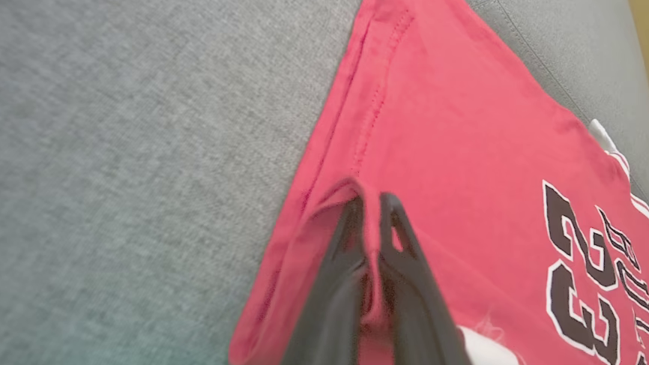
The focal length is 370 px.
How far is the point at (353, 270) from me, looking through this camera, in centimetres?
Depth: 7.7 centimetres.
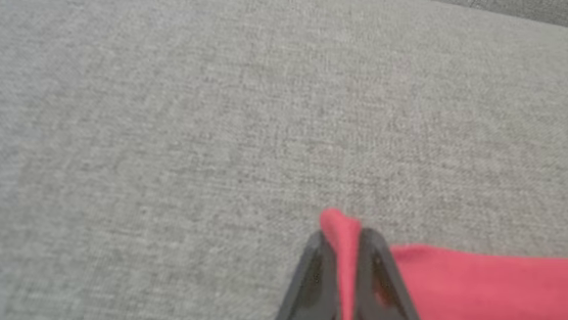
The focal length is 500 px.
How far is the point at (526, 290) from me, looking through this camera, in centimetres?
Depth: 9.3 centimetres.
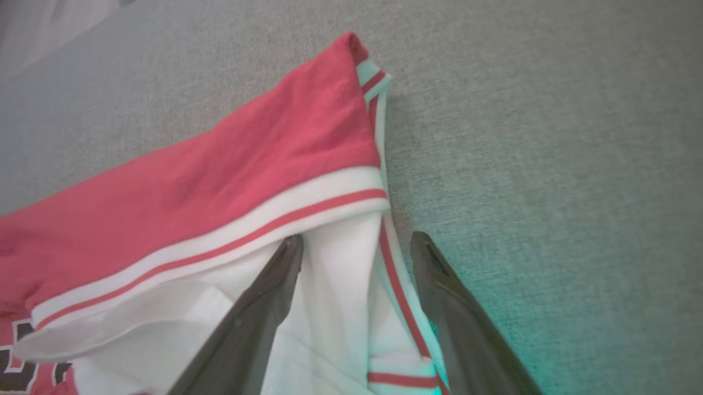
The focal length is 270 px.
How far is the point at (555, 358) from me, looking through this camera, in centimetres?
Depth: 9.2 centimetres.
